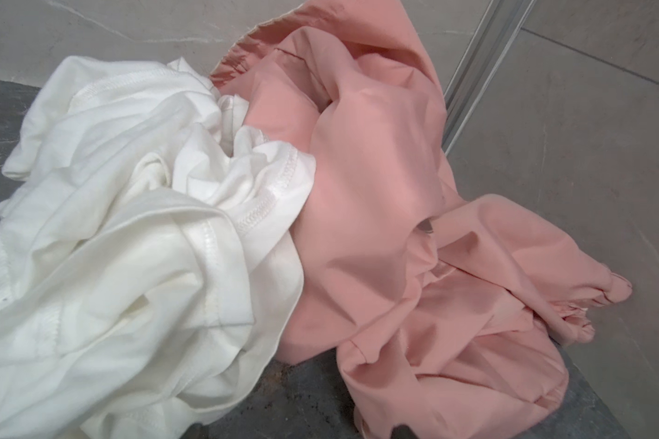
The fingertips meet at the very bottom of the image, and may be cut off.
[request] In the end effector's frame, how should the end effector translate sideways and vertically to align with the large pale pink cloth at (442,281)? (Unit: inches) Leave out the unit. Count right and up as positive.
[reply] (4.3, -1.3)
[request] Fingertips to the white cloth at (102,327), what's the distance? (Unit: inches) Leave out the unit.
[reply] 3.4
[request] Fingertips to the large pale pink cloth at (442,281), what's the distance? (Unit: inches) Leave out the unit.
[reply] 7.2
